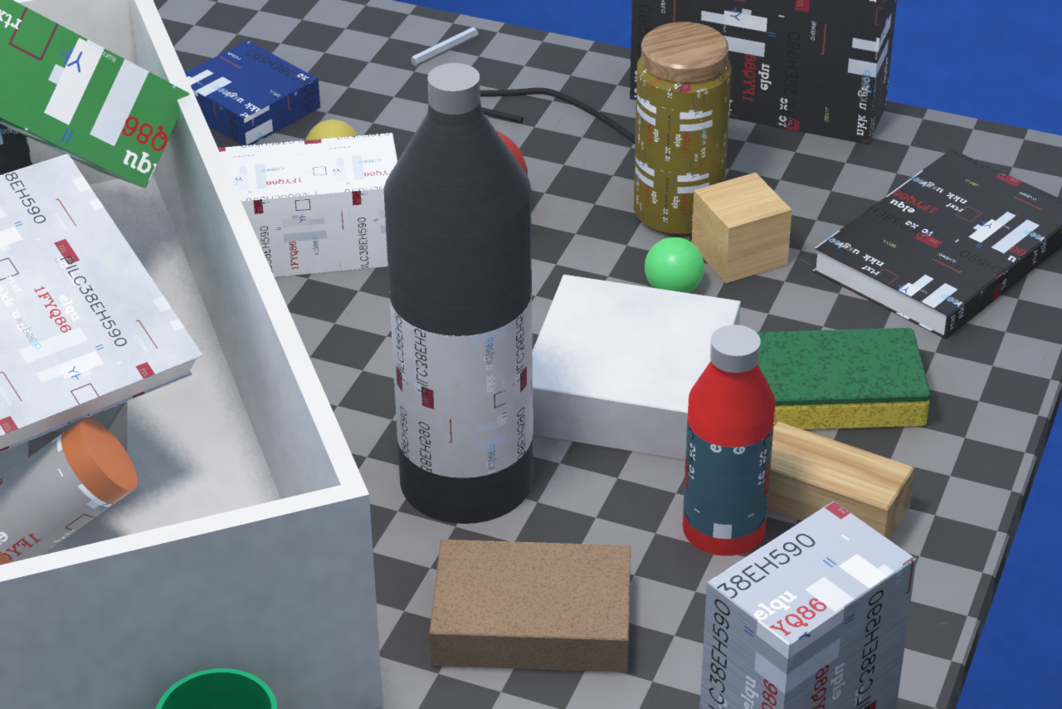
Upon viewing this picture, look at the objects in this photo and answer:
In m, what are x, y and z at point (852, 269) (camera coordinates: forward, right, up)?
(1.705, 0.231, 0.061)

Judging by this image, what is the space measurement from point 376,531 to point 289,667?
0.18 m

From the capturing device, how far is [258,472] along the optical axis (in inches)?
61.49

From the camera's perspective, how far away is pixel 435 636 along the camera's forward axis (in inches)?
55.63

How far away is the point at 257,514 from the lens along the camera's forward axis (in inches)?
50.64

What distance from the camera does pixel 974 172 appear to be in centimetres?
179.2

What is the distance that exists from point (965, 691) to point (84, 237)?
1378 millimetres

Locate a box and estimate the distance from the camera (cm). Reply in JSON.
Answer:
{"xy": [531, 606], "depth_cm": 142.8}

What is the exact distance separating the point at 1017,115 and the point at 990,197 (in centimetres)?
171.3

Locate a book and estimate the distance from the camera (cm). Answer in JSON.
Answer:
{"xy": [944, 243], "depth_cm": 172.2}

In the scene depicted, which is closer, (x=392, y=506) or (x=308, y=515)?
(x=308, y=515)

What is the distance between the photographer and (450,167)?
1.37 metres

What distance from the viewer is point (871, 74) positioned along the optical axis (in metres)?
1.82

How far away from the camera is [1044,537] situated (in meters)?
2.74

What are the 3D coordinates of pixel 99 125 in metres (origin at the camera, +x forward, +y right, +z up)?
(1.577, -0.288, 0.152)

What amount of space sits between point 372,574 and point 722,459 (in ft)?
0.80

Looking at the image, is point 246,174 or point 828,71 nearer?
point 246,174

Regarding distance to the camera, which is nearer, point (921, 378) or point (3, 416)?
point (3, 416)

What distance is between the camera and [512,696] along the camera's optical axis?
1410 mm
